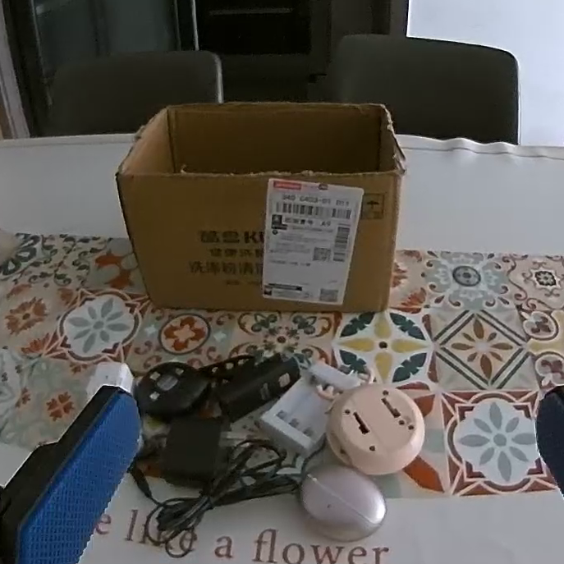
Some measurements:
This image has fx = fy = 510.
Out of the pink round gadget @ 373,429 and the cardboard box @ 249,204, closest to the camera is the pink round gadget.
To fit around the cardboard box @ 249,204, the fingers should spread 23.6cm.
